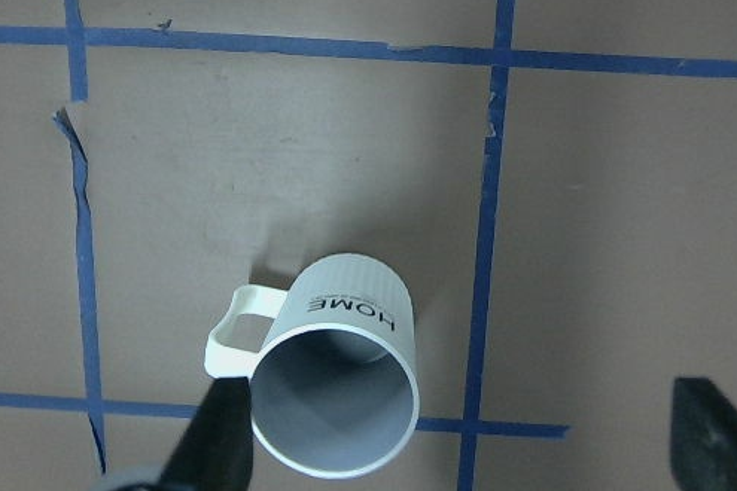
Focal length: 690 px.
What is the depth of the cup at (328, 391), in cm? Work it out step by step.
Real size ≈ 10.4 cm
Edges: (292, 286), (357, 474)
Size in the image = sqrt((357 - 292)^2 + (474 - 286)^2) = 199 px
Distance from the camera = focal length * real size / size in the image = 690 * 10.4 / 199 = 36.1 cm
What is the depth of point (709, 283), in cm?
41.7
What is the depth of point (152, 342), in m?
0.432
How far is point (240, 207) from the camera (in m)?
0.411
